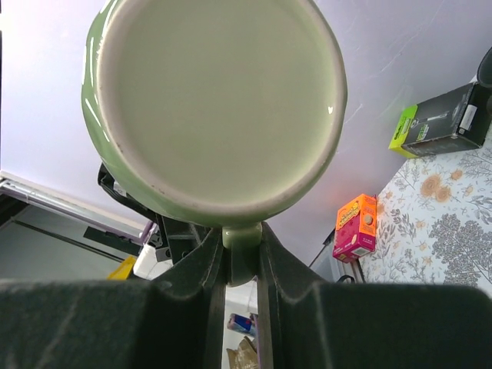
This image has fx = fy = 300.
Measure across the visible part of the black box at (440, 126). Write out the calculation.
Real span ≈ 10.8 cm
Edges: (436, 96), (444, 152)
Apparent span = √((444 − 436)² + (152 − 96)²) = 57 px
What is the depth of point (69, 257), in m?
3.153
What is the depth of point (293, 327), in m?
0.049
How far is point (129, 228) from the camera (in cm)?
88.5
